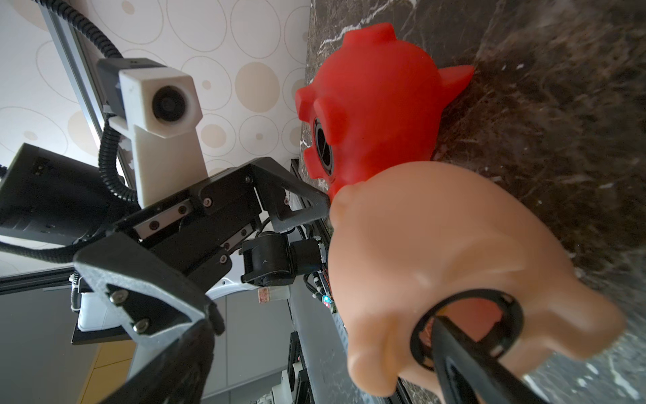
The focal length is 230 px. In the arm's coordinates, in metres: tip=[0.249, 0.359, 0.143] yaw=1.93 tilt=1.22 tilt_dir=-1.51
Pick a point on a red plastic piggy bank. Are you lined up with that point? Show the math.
Red plastic piggy bank: at (373, 101)
Spot straight below the gripper: (347, 323)
Offset right in the picture ≈ -0.049 m, after correcting for the viewing angle (in raw pixels, the point is right of the landing spot)
Offset up in the picture ≈ 0.099 m
Picture right, in the arm's axes = (cos(yaw), sin(yaw)) = (cos(1.93), sin(1.93)) = (-0.352, 0.936)
Picture up, in the arm's axes = (-sin(yaw), cos(yaw)) = (-0.936, -0.352)
Move = offset right × picture right + offset up × picture up = -0.049 × (-0.352, 0.936) + 0.099 × (-0.936, -0.352) = (-0.075, -0.081) m
New position = tip + move = (0.249, 0.359) + (-0.075, -0.081) = (0.174, 0.278) m
Distance to move = √((-0.075)² + (-0.081)²) = 0.110 m
Lined up (within 0.02 m)? 0.110 ≥ 0.02, so no
